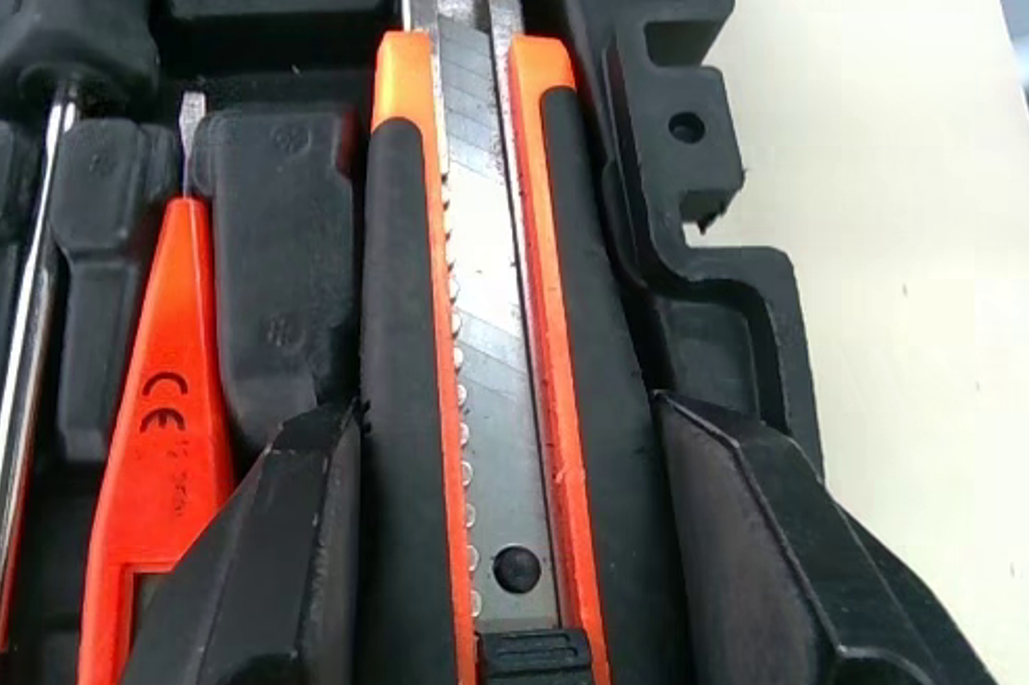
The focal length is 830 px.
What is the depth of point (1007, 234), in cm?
13.4
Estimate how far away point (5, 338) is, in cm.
10.6
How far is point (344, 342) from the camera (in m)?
0.11
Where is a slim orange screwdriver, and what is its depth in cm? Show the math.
Position in the image: (171, 461)
Endpoints: (112, 444), (232, 469)
Size in the image = √((232 − 112)² + (469 − 444)²) = 123 px
True size ≈ 1.4 cm
Depth = focal length × true size / size in the image = 830 × 1.4 / 123 = 9.4 cm
